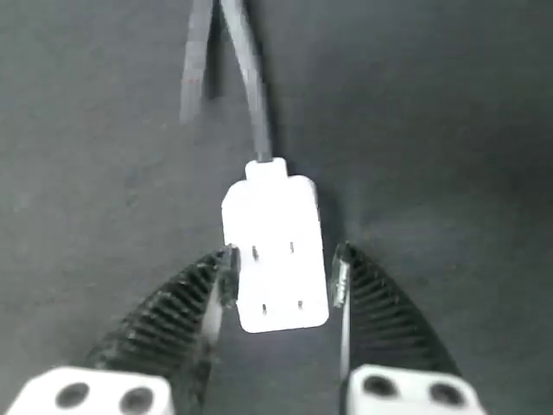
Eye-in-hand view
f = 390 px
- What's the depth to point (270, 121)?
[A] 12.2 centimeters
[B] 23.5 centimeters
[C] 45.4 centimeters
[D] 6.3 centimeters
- A
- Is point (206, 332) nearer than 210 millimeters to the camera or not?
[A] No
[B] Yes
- B
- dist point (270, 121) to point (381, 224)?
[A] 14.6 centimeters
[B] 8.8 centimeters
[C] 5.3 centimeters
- C
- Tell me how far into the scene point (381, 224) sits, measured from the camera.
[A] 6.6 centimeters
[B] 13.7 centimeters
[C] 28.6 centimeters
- B
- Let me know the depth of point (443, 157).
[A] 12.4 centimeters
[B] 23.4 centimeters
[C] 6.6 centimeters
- A
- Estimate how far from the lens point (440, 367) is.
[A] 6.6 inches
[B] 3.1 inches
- B
